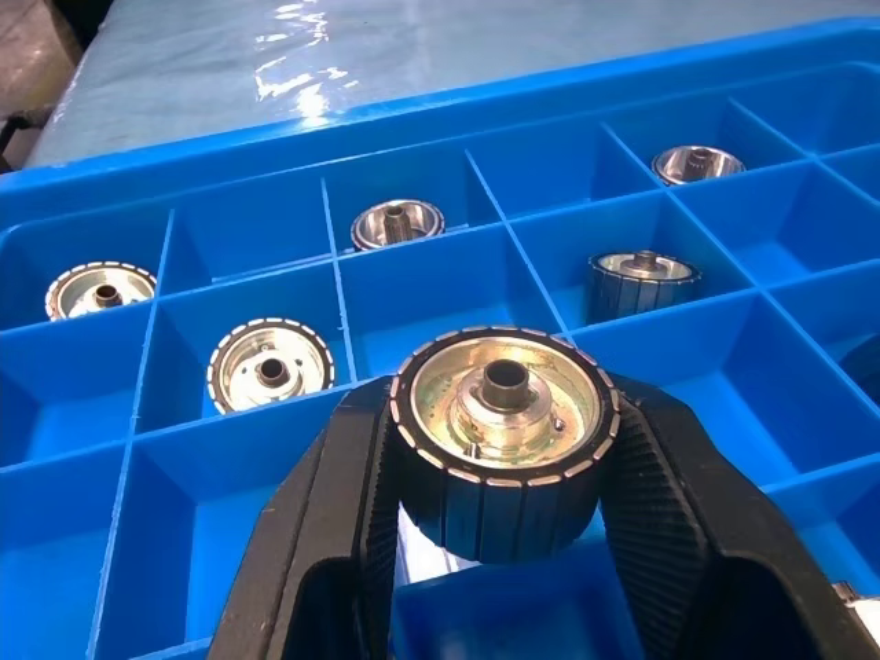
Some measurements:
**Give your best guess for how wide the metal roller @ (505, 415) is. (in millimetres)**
Best guess: 30 mm.

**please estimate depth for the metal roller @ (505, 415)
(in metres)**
The depth is 0.077 m.

